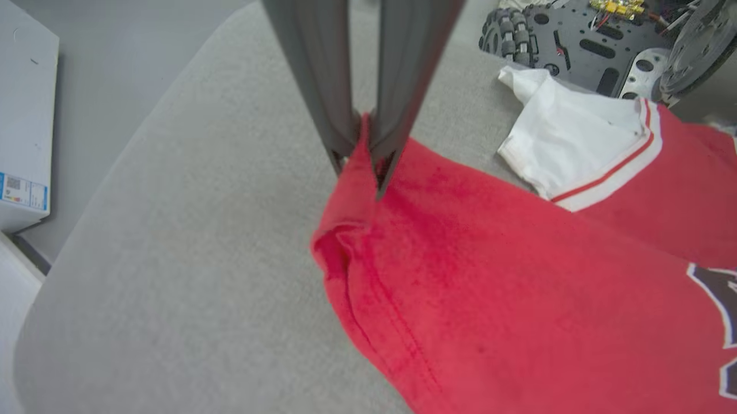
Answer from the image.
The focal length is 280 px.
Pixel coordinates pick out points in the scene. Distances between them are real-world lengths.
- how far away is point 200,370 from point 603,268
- A straight line from point 603,268 to point 200,370 would be 10.9 in long.
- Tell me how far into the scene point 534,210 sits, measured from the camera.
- From the viewpoint of this photo, point 534,210 is 7.5 in away.
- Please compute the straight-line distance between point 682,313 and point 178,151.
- The actual distance between point 682,313 and point 178,151 is close to 15.4 in.
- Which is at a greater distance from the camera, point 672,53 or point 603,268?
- Between point 603,268 and point 672,53, the one that lies farther from the camera is point 672,53.
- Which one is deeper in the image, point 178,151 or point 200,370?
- Given point 200,370 and point 178,151, the farther one from the lens is point 178,151.
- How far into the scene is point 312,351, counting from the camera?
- The camera is separated from point 312,351 by 7.3 in.
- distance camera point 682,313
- From the viewpoint of this photo, point 682,313 is 6.5 in away.
